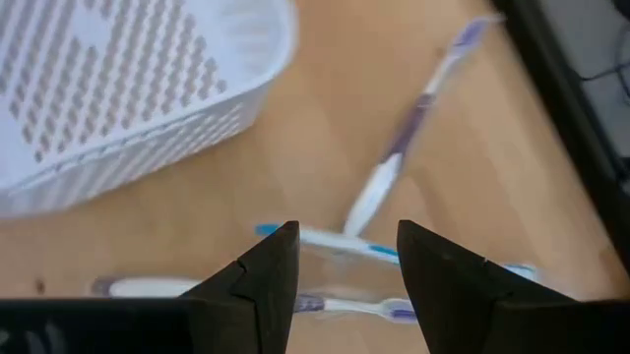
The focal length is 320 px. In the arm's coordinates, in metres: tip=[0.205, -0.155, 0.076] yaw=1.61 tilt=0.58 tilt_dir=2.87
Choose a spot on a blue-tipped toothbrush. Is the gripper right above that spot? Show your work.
Blue-tipped toothbrush: at (335, 241)
Going straight down, the gripper lands at: (309, 235)
Error right in the image: about 0.016 m
Error up in the image: about -0.004 m
Image right, in the arm's axes = (cos(yaw), sin(yaw)) = (cos(1.61), sin(1.61)) = (-0.039, 0.999)
Image up, in the arm's axes = (-sin(yaw), cos(yaw)) = (-0.999, -0.039)
Move = error right * image right + error up * image up = 0.016 * (-0.039, 0.999) + (-0.004) * (-0.999, -0.039) = (0.003, 0.016) m
Target = tip + move = (0.205, -0.155) + (0.003, 0.016) = (0.208, -0.139) m
Length of the move = sqrt(0.003^2 + 0.016^2) = 0.016 m
Lined up (within 0.02 m)? 0.016 < 0.02, so yes
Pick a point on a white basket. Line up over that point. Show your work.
White basket: at (118, 98)
Going straight down, the gripper lands at: (309, 235)
Error right in the image: about -0.104 m
Error up in the image: about 0.071 m
Image right, in the arm's axes = (cos(yaw), sin(yaw)) = (cos(1.61), sin(1.61)) = (-0.039, 0.999)
Image up, in the arm's axes = (-sin(yaw), cos(yaw)) = (-0.999, -0.039)
Move = error right * image right + error up * image up = -0.104 * (-0.039, 0.999) + 0.071 * (-0.999, -0.039) = (-0.067, -0.107) m
Target = tip + move = (0.205, -0.155) + (-0.067, -0.107) = (0.138, -0.262) m
Length of the move = sqrt((-0.067)^2 + (-0.107)^2) = 0.126 m
Lined up before the move (within 0.02 m)? 0.126 >= 0.02, so no
